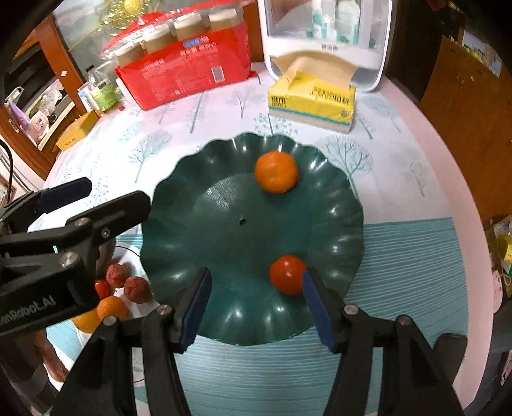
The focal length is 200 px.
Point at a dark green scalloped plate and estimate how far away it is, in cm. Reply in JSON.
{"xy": [224, 240], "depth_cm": 20.3}
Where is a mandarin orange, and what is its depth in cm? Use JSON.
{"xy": [276, 172], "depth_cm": 20.3}
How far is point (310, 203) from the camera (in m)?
0.208
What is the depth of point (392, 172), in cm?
22.3
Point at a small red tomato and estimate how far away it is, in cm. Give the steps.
Location: (287, 278)
Edges: (283, 293), (291, 254)
Apparent size = √((291 − 283)² + (293 − 254)²) = 40 px
Physical size ≈ 3.4 cm
Depth = focal length × physical size ÷ apparent size = 200 × 3.4 ÷ 40 = 17.0 cm
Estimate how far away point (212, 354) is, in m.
0.158
